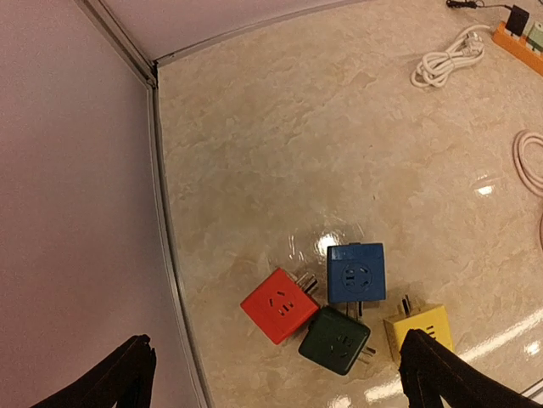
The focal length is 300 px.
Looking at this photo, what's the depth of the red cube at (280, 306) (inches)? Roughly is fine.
Around 11 inches.
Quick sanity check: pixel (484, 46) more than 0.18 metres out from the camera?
yep
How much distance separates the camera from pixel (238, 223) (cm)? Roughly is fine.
Close to 39 centimetres.
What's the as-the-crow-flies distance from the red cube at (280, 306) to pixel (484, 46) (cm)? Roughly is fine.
My estimate is 51 centimetres.
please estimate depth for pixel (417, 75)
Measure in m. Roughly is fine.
That's 0.40 metres.
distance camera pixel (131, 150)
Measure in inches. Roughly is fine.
17 inches.
